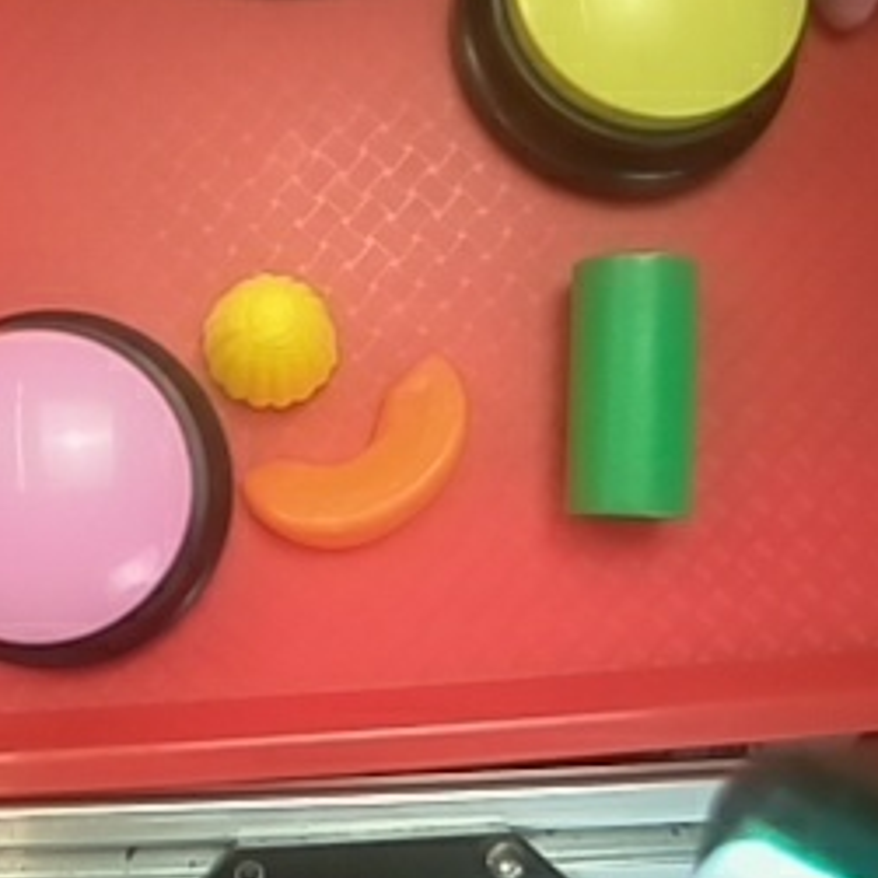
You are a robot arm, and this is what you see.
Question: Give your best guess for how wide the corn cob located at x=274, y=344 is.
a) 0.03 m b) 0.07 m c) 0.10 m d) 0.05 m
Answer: a)

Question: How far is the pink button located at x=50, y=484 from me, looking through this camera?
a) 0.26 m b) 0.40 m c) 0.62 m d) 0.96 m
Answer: a)

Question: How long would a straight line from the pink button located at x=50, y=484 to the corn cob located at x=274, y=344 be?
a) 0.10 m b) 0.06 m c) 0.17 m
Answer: b)

